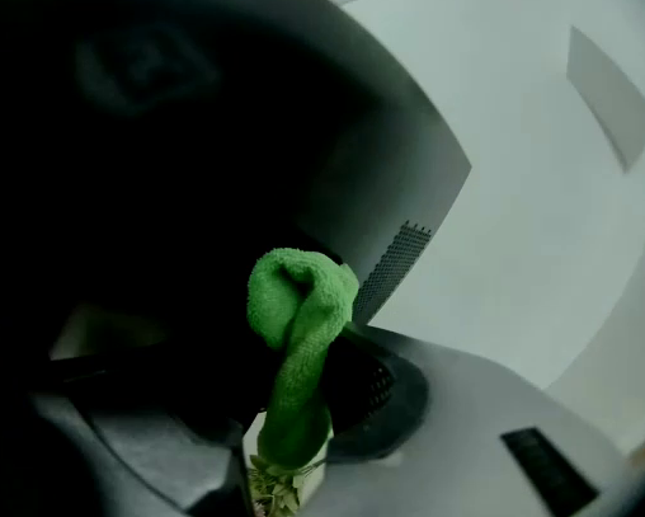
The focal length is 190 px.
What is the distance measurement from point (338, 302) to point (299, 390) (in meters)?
0.043

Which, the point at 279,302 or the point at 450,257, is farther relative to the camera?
the point at 450,257

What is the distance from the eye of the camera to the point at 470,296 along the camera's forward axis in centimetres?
34.6

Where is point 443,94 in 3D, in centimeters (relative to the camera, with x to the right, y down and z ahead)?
(33.8, -41.2, 35.9)

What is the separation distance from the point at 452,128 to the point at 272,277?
0.545m

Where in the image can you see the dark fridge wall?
(146, 165)

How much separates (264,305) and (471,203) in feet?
1.487

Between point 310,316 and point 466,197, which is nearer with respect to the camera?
point 310,316

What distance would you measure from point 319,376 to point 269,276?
5.1cm

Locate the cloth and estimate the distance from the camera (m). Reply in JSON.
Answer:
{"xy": [299, 316], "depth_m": 0.085}

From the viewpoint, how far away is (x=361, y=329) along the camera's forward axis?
0.277 ft

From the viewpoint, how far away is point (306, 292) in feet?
0.307

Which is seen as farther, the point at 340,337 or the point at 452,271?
the point at 452,271

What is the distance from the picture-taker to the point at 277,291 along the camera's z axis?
0.085 meters

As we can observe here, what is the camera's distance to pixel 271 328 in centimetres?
8.4

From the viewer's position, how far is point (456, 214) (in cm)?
37.3

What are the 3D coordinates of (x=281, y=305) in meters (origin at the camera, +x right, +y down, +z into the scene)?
(-0.018, 0.022, 0.086)

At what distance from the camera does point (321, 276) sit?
8.2cm

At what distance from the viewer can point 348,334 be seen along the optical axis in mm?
80
